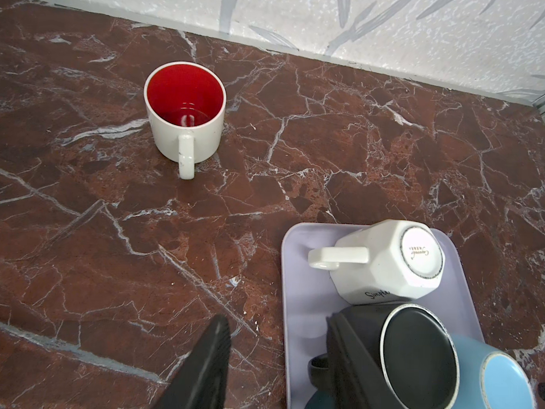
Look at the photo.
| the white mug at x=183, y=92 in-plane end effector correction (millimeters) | 114 left, then 28 up |
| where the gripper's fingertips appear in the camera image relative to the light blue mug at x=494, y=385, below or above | above |
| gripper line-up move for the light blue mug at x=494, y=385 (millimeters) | 191 right, then 169 down |
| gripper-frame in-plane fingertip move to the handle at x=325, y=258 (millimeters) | 53 right, then 111 down |
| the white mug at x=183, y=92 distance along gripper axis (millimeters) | 280 |
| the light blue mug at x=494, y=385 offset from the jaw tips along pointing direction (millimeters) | 68 |
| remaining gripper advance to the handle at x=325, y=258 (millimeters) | 155 |
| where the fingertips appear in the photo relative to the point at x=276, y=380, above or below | above |
